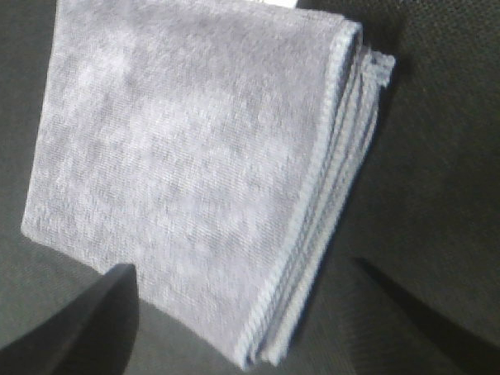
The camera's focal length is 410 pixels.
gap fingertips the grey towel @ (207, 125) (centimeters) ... 9
